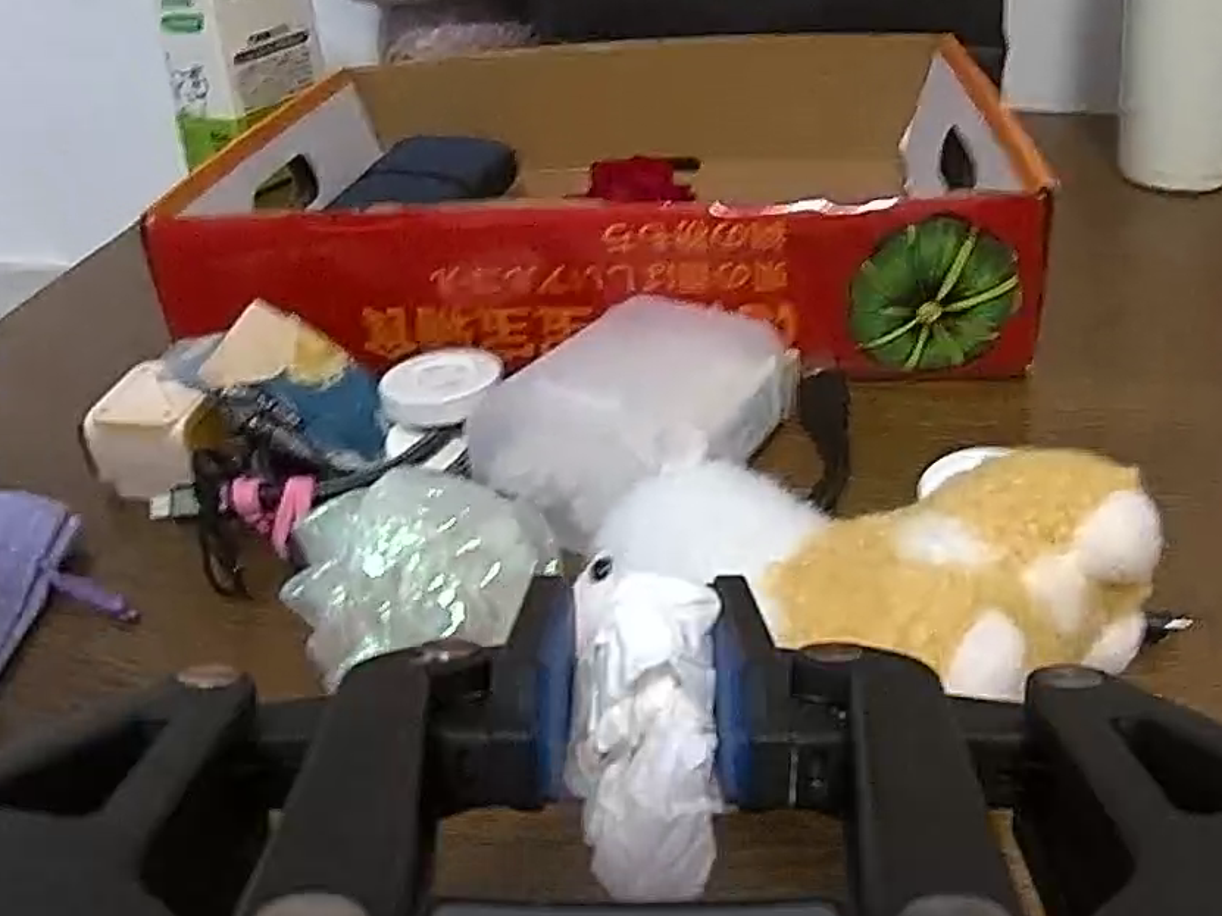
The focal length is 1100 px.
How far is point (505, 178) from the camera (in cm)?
52.3
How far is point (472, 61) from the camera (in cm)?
55.9
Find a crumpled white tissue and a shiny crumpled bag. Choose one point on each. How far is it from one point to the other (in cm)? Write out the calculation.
Crumpled white tissue: at (643, 732), depth ~ 10.9 cm
Shiny crumpled bag: at (415, 563), depth ~ 23.5 cm
Offset across the image ~ 5.1 cm
Depth offset = 23.5 - 10.9 = 12.6 cm
Total distance = sqrt(offset across the image**2 + depth offset**2) = sqrt(5.1**2 + 12.6**2) = 13.6 cm
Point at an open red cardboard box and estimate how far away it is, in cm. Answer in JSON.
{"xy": [606, 284], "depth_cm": 35.8}
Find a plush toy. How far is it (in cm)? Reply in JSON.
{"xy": [944, 563], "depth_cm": 20.3}
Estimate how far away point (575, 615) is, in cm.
12.1
